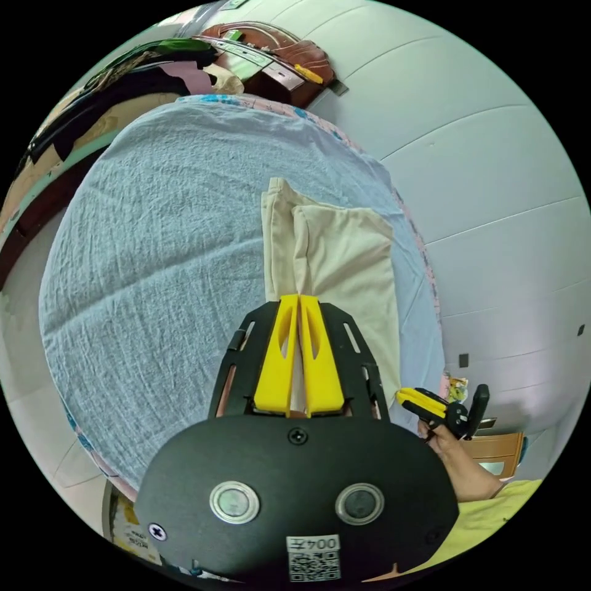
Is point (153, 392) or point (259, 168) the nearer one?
point (153, 392)
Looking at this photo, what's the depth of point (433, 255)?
approx. 110 centimetres
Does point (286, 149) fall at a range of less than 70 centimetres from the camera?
yep
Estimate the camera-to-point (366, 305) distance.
approx. 36 centimetres
